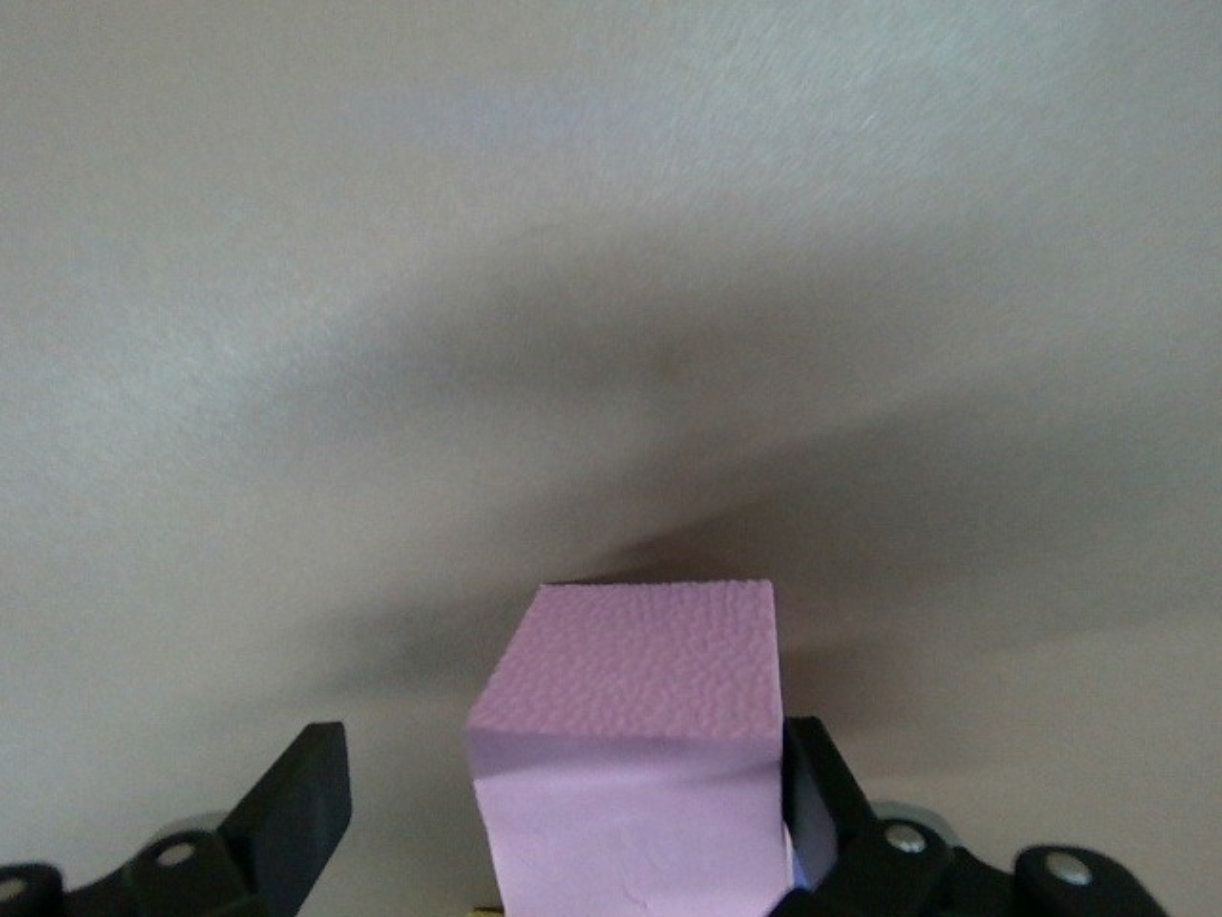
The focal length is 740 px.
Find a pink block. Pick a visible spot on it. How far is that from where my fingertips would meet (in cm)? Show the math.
Where the fingertips would meet: pixel (567, 730), depth ≈ 16.4 cm
Pink block: pixel (625, 721), depth ≈ 13.3 cm
Ahead = object depth - fingertip depth = 13.3 - 16.4 = -3.1 cm
Right of the fingertips ≈ 1.3 cm
Down from the fingertips ≈ -1.3 cm
Total distance = sqrt(ahead^2 + right^2 + down^2) = sqrt((-3.1)^2 + 1.3^2 + (-1.3)^2) = 3.6 cm
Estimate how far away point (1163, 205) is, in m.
0.14
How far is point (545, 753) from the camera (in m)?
0.13
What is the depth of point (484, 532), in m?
0.19
